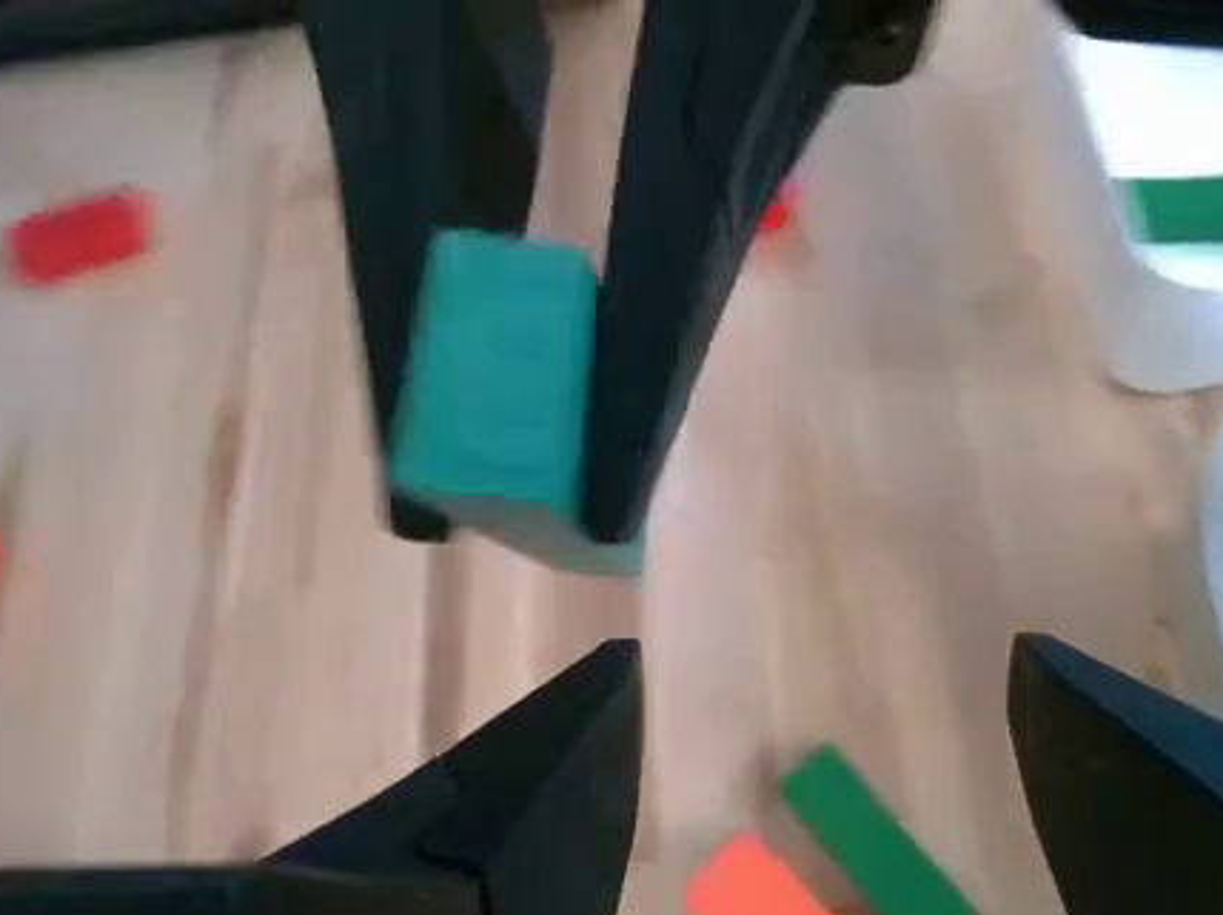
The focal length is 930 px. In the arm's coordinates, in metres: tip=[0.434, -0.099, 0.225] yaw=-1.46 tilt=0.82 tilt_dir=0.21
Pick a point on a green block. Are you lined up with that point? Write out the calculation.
Green block: at (1215, 209)
Spot straight below the gripper: (842, 860)
Gap right in the picture: about 0.170 m
Gap up in the picture: about 0.260 m
Picture right, in the arm's axes = (cos(yaw), sin(yaw)) = (cos(-1.46), sin(-1.46)) = (0.111, -0.994)
Picture up, in the arm's axes = (-sin(yaw), cos(yaw)) = (0.994, 0.111)
Move = gap right * picture right + gap up * picture up = 0.170 * (0.111, -0.994) + 0.260 * (0.994, 0.111) = (0.277, -0.140) m
Target = tip + move = (0.434, -0.099) + (0.277, -0.140) = (0.711, -0.239) m
Distance to move = sqrt(0.277^2 + (-0.140)^2) = 0.310 m
Lined up (within 0.02 m)? 0.310 >= 0.02, so no
